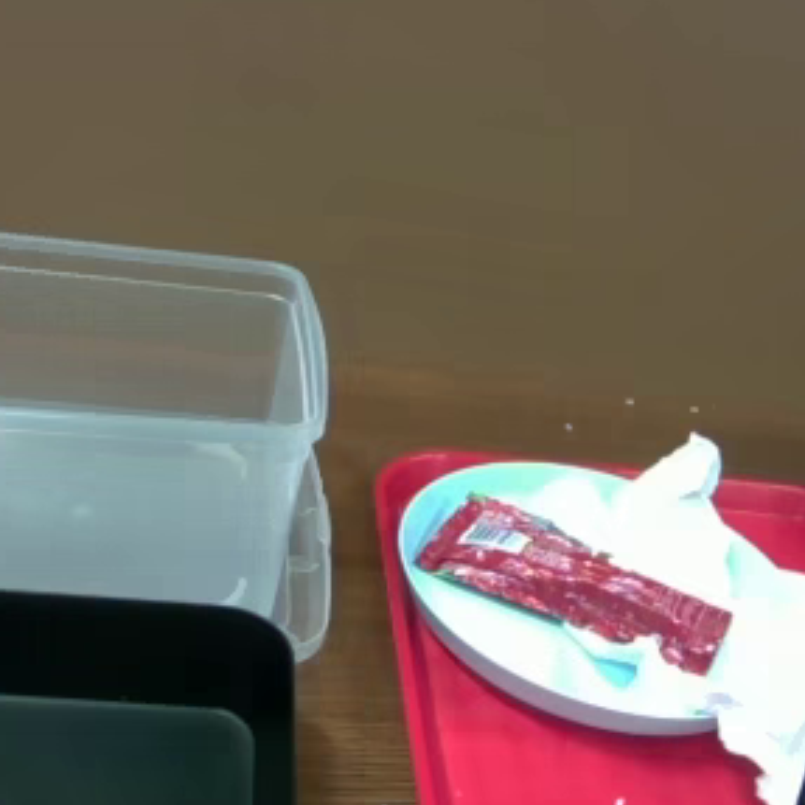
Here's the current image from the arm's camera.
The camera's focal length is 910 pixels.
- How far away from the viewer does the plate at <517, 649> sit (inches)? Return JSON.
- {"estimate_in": 15.1}
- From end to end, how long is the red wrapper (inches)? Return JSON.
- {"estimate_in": 5.2}
